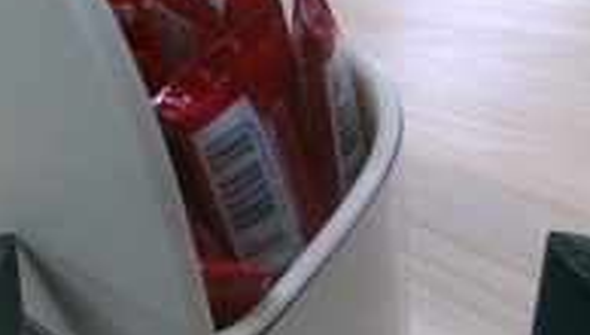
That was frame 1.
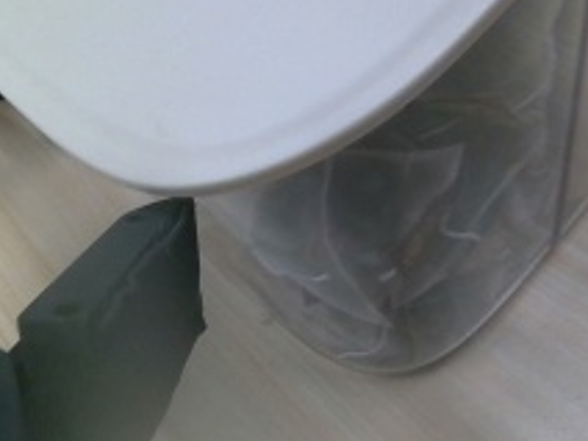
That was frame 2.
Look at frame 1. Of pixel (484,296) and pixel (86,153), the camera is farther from pixel (484,296).
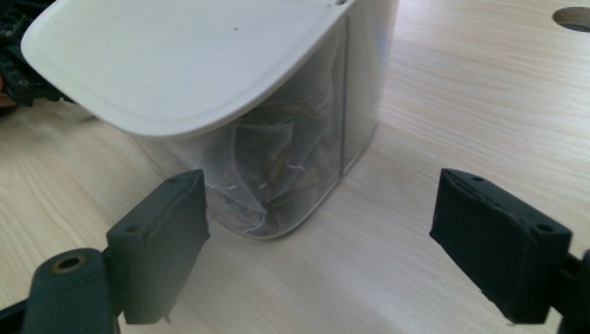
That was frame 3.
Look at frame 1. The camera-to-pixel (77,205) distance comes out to 3 inches.
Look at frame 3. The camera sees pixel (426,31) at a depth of 12 inches.
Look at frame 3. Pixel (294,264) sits 7 inches from the camera.
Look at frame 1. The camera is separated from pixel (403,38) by 15 inches.
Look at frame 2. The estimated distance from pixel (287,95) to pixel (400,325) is 3 inches.
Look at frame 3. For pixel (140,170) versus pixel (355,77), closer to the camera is pixel (355,77).
